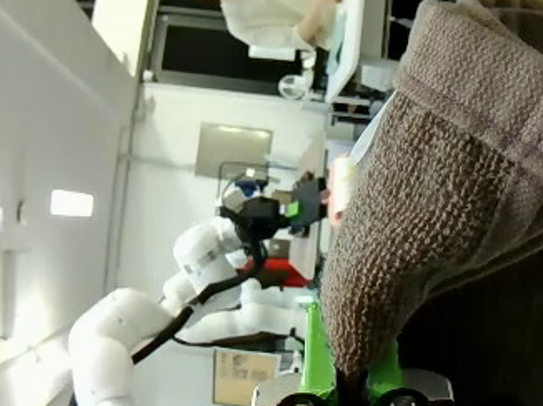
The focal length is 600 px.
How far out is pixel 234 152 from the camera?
586.3 cm

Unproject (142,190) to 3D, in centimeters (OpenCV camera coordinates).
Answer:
(-125.5, -11.1, 585.5)

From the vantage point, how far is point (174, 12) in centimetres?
574.2

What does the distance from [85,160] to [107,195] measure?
2.424 ft

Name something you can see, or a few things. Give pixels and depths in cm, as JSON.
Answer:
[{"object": "cloth", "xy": [495, 197], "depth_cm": 10.6}]

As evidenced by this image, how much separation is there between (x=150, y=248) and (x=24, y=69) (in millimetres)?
2796

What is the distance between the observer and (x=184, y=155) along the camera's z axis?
586.4 centimetres

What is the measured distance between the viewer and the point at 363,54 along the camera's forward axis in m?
1.840

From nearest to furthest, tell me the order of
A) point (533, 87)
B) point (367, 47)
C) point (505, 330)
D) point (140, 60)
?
point (533, 87)
point (505, 330)
point (367, 47)
point (140, 60)

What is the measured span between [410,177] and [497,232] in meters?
0.019

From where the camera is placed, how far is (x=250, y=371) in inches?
128.20

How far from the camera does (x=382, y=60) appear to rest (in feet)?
6.174

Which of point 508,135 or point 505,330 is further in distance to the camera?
point 505,330

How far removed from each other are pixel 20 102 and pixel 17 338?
1.422 m

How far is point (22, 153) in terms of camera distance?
11.339 ft

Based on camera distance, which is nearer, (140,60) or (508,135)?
(508,135)

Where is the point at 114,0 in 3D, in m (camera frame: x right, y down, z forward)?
(-1.506, -1.867, 5.402)

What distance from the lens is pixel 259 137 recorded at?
5.860 m
